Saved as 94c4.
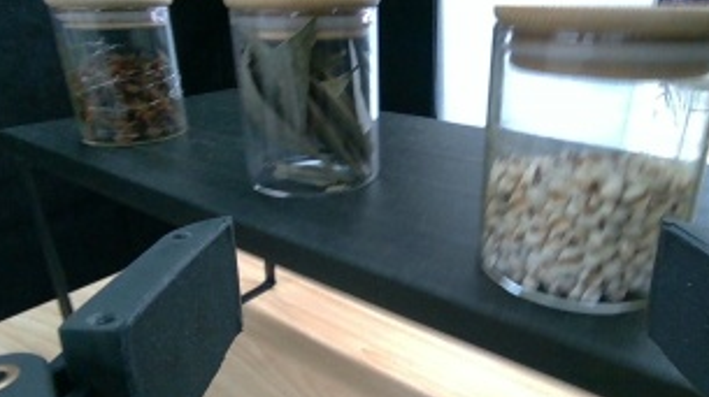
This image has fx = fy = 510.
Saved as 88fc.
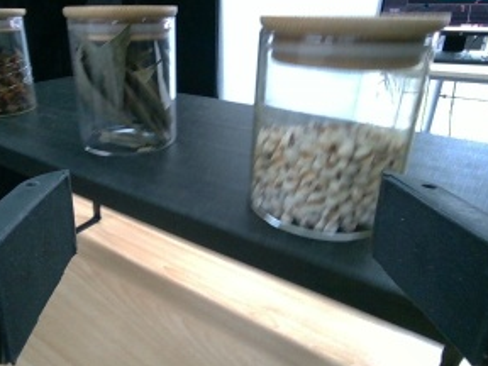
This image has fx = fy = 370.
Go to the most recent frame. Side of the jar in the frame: right.
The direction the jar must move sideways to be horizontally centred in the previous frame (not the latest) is left.
